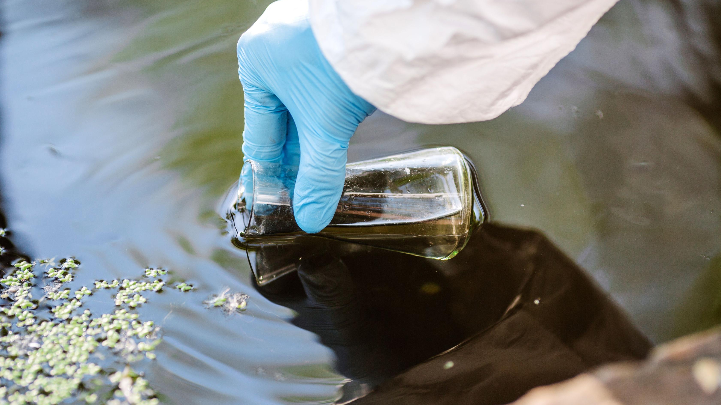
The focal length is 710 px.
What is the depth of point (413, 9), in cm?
29.3
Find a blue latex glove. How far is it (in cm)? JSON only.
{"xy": [296, 108], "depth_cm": 35.9}
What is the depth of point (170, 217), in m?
0.392
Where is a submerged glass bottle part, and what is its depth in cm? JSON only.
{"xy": [366, 204], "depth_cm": 38.6}
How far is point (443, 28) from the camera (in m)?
0.291
